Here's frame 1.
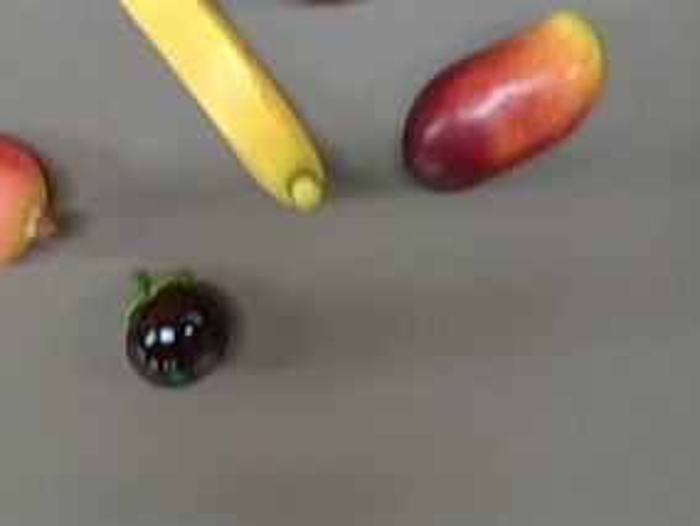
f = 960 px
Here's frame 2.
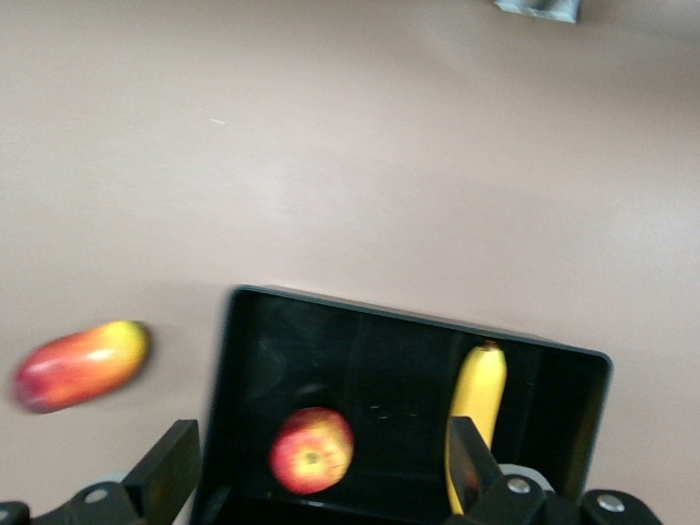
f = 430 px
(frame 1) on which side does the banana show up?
left

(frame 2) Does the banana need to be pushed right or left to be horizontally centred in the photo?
left

